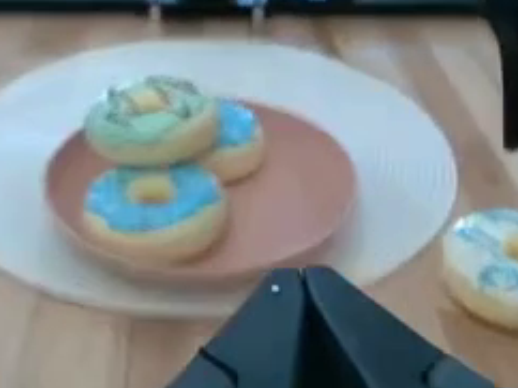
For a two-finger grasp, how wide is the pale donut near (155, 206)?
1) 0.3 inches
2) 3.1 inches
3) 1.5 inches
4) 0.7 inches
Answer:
2) 3.1 inches
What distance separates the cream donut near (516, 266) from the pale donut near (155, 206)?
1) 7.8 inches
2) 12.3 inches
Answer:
1) 7.8 inches
